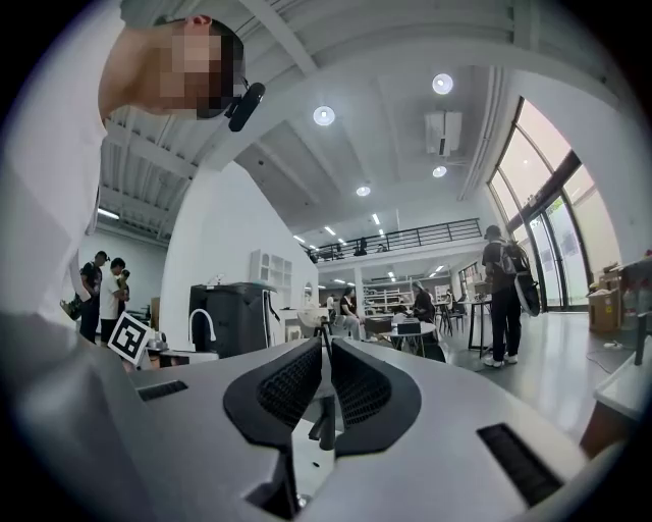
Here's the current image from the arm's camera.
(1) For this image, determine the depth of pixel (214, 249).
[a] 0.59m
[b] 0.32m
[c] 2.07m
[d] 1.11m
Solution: [c]
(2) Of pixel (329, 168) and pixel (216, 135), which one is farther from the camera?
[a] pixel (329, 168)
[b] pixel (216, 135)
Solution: [a]
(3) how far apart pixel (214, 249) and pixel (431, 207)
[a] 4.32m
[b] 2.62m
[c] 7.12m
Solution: [c]
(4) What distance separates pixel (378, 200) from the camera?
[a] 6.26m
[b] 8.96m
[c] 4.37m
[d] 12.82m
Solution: [a]
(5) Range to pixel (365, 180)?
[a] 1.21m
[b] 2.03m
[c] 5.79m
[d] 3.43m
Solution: [c]
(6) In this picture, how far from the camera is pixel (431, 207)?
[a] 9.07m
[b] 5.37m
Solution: [b]
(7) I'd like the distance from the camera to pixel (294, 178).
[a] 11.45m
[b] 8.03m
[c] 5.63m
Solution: [c]
